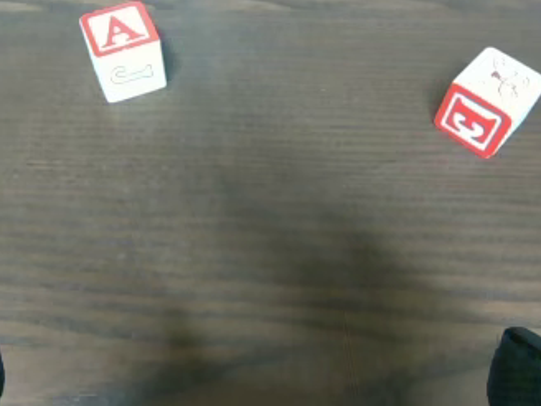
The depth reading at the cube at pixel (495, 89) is 221 mm.
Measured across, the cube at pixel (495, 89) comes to 31 mm.
